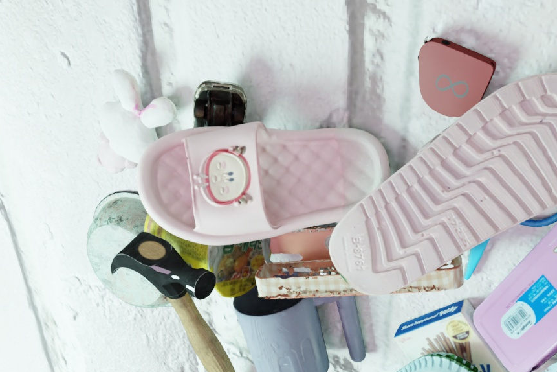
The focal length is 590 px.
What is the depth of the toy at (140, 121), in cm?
61.4
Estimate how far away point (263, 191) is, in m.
0.489
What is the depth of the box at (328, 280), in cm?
52.3
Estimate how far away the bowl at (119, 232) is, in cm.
70.3
